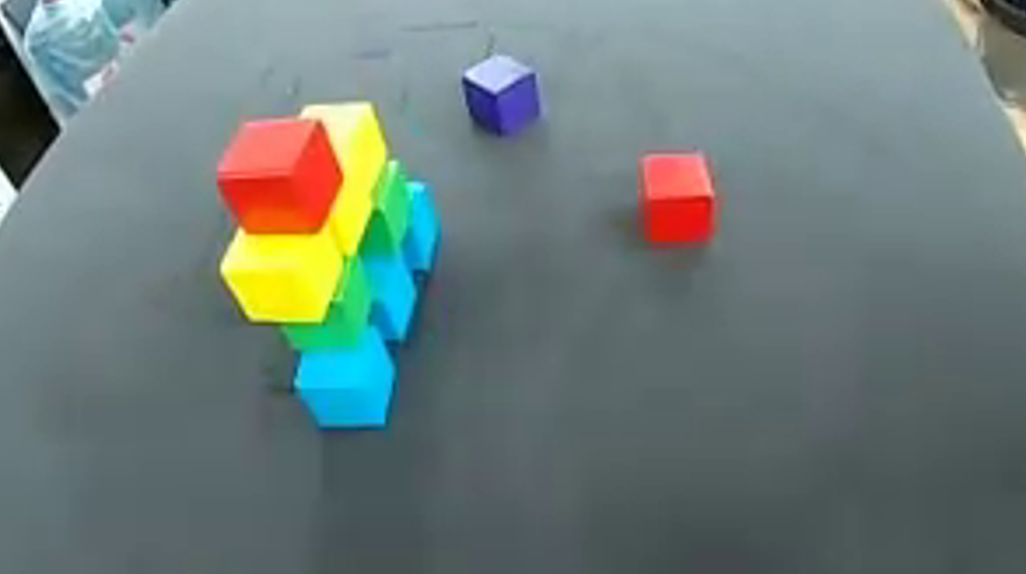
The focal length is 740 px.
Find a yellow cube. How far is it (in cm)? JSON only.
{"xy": [285, 274], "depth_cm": 24.2}
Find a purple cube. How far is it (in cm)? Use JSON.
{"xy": [505, 89], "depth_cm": 38.7}
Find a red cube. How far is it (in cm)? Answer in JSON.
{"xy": [278, 166], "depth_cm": 22.8}
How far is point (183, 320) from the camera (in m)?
0.356
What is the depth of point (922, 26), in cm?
44.1
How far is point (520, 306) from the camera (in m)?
0.331
